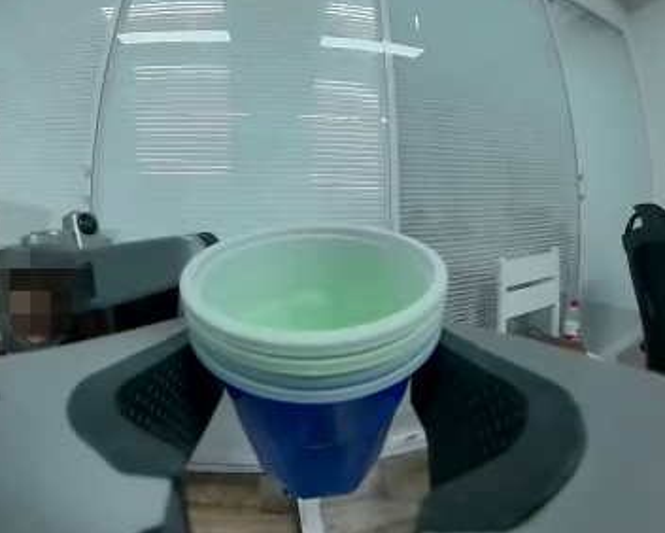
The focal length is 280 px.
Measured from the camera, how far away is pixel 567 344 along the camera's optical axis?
3.197 ft

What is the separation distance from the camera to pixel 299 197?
0.944 metres

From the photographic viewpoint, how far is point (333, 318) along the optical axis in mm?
113

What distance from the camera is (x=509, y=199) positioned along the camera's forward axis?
1098 millimetres

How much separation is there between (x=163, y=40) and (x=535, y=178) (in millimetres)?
1667

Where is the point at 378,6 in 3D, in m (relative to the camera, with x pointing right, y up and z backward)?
(0.204, 1.011, -0.829)

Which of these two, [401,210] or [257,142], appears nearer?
[257,142]

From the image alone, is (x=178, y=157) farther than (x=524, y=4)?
No

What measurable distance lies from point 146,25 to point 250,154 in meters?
0.679

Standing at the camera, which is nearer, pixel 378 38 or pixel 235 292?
pixel 235 292

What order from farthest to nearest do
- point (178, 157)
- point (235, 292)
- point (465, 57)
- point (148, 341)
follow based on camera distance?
point (465, 57) > point (178, 157) > point (235, 292) > point (148, 341)

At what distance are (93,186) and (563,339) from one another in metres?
1.865

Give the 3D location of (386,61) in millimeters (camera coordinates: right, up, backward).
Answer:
(214, 743, -872)

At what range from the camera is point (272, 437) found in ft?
0.317

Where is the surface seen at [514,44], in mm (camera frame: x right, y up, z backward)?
(927, 1001, -984)

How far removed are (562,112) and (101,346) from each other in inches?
70.23

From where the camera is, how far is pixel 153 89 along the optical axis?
2.516 feet

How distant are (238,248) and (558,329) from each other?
154.2 cm

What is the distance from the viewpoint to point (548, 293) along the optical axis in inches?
45.07

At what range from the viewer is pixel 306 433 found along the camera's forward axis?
8.9cm

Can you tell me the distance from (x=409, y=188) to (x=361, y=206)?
0.185 metres

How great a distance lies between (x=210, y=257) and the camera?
0.095 m

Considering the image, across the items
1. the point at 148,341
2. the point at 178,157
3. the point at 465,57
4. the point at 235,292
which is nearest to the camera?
the point at 148,341
